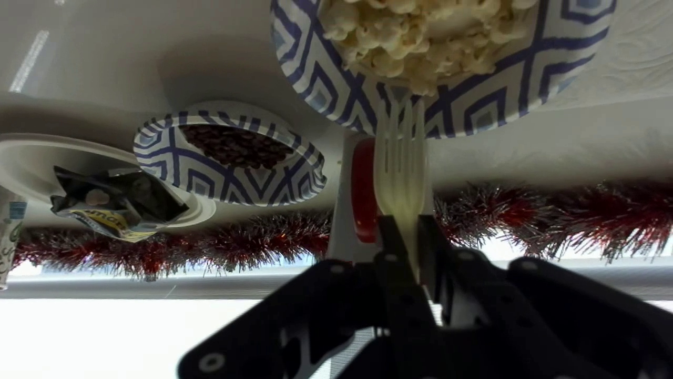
distance between the bowl located at [481, 113] and pixel [204, 343] - 20 cm
camera range to pixel [632, 118] - 27 cm
direct distance the popcorn located at [388, 47]–pixel [117, 137] - 27 cm
3D dist pixel [418, 163] to pixel [512, 143] - 17 cm
